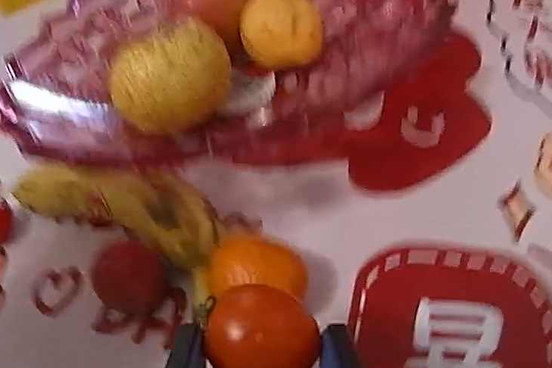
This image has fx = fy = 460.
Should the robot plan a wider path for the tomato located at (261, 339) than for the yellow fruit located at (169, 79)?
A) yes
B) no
B
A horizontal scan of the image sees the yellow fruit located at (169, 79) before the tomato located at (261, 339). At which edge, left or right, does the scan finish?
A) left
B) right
B
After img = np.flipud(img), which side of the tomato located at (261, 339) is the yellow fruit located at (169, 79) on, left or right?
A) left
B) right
A
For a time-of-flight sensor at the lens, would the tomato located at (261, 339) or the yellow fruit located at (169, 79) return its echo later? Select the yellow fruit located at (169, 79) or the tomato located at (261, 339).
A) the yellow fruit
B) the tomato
A
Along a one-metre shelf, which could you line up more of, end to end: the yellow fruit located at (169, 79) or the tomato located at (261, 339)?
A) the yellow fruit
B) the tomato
B
